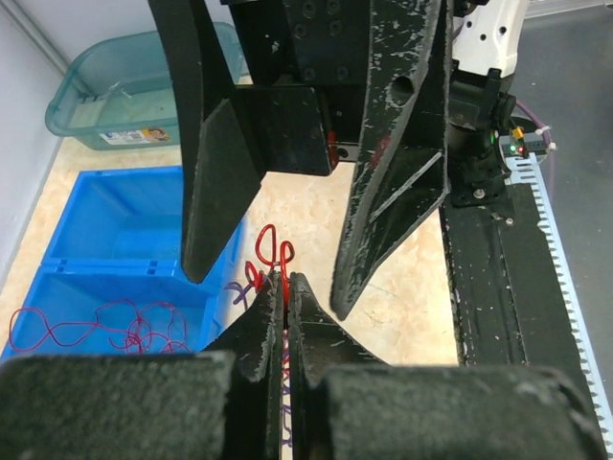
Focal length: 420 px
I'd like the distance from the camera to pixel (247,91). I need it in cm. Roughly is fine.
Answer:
19 centimeters or so.
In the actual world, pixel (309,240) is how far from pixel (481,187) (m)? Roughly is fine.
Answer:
The distance is about 0.24 meters.
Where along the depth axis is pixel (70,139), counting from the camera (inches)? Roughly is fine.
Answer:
The camera is 32 inches from pixel (70,139).
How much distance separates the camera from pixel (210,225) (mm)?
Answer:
Looks like 181 millimeters.
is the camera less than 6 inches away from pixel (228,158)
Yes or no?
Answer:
No
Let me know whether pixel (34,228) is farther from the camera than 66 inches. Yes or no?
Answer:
No
